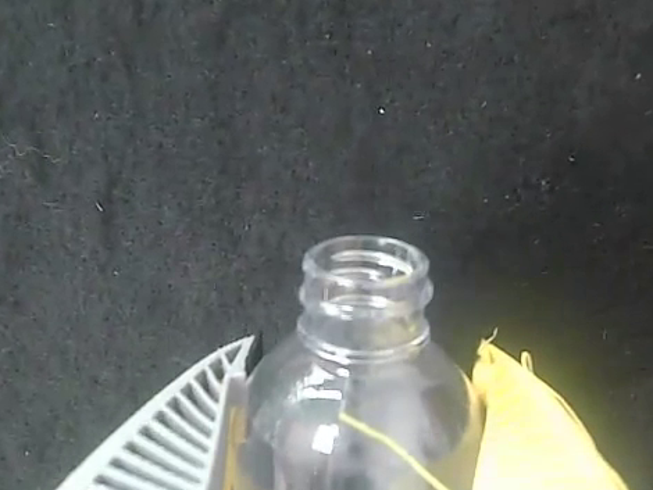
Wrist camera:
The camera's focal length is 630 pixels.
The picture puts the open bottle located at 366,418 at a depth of 11 cm.
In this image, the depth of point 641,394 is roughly 15 cm.
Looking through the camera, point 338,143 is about 16 cm away.
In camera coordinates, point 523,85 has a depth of 15 cm.
